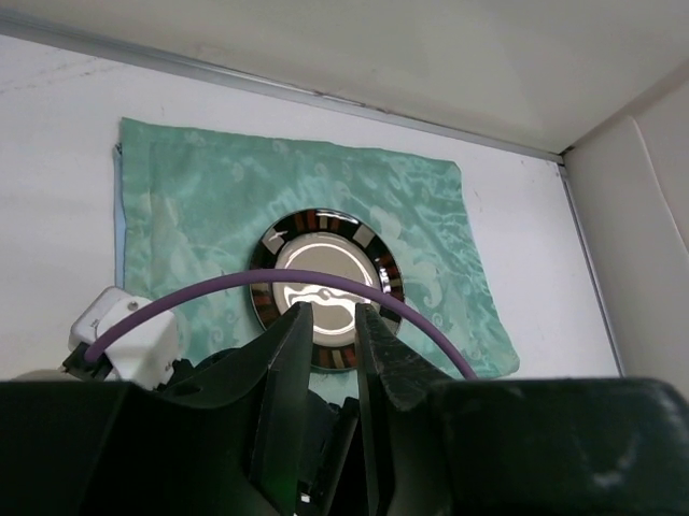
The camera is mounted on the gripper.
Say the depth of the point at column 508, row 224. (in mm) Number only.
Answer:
791
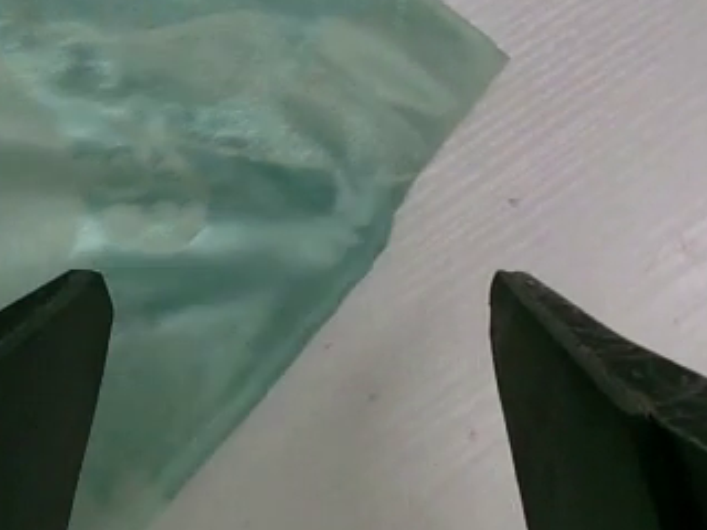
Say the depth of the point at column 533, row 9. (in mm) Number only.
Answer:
199
